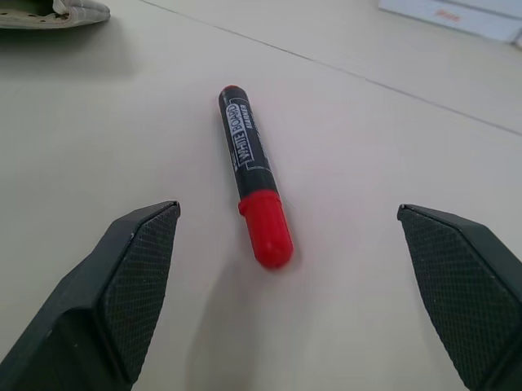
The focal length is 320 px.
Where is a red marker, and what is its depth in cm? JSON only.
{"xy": [259, 204], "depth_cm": 13.5}
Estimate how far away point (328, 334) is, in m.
0.113
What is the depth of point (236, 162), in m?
0.154
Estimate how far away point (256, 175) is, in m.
0.146
